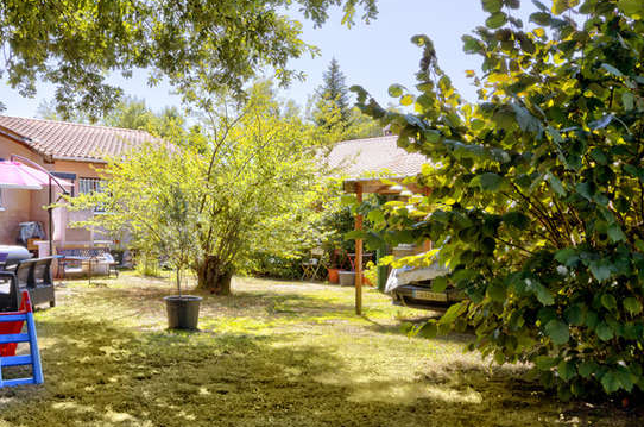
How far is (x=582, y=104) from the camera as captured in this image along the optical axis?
156 inches

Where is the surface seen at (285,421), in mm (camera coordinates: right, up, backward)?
(-304, -1574, -4424)

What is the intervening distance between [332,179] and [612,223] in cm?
887

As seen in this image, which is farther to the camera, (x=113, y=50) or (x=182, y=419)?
(x=113, y=50)

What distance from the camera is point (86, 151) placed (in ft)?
68.4

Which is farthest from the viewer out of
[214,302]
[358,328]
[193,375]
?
[214,302]

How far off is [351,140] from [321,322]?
21.9 meters

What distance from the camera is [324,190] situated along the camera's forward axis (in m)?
12.2

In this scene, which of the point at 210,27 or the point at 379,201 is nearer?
the point at 379,201

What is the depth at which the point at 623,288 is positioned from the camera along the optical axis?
4.01 metres

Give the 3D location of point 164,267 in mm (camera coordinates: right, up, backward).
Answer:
(-3331, -1118, -11844)

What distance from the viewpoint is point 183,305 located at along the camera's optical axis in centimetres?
784

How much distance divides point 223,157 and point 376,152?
12.6 m

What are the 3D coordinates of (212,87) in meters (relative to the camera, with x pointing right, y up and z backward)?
(-1.52, 1.68, -7.78)

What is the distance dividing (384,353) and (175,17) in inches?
190

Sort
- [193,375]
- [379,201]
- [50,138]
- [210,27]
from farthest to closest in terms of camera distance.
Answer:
1. [50,138]
2. [210,27]
3. [193,375]
4. [379,201]

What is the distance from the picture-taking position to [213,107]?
11.4 m

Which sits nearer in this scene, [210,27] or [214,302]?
[210,27]

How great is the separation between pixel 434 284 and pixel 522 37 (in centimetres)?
172

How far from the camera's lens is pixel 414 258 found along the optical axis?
180 inches

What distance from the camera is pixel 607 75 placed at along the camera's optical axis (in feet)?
12.5

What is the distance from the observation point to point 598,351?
15.3ft

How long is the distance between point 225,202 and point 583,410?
7.77 meters
